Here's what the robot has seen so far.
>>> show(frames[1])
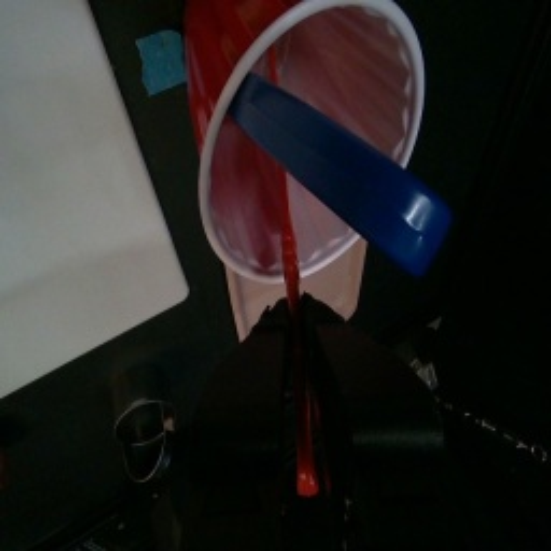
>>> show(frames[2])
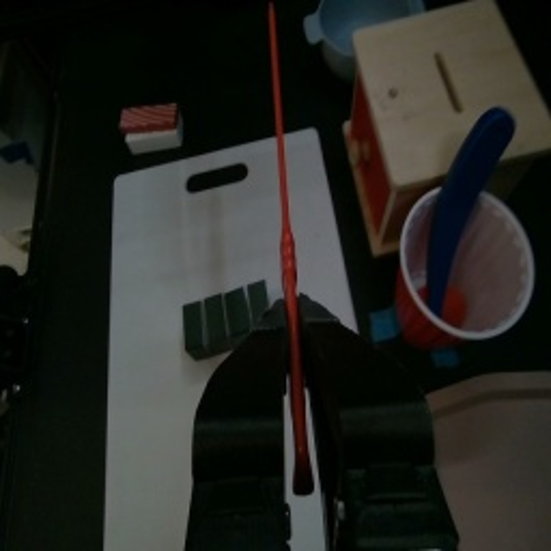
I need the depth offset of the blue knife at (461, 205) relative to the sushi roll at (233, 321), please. -0.059 metres
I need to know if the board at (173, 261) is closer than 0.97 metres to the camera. yes
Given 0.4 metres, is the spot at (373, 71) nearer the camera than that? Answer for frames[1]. yes
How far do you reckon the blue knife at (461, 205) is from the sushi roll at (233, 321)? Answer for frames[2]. 0.217 metres
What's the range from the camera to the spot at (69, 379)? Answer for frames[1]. 0.303 metres
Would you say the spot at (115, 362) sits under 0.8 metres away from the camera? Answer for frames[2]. yes
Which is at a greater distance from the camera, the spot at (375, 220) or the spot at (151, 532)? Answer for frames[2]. the spot at (375, 220)
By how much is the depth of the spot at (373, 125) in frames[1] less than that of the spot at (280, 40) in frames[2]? 0.345 metres
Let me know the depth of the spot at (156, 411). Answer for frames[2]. 0.353 metres
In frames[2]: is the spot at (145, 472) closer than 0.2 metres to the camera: no
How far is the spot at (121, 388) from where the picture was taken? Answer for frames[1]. 0.329 metres
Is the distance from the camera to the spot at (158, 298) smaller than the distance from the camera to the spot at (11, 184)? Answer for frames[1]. no
